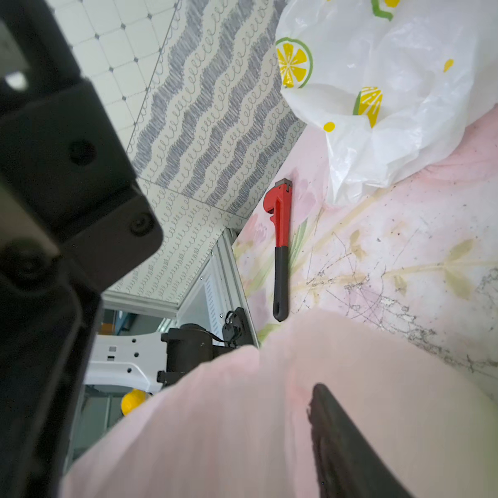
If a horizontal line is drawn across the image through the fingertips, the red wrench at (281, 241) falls above it.
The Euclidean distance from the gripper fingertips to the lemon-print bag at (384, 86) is 334 mm.
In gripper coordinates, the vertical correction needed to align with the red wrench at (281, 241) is 110 mm down.
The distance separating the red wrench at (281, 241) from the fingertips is 365 mm.
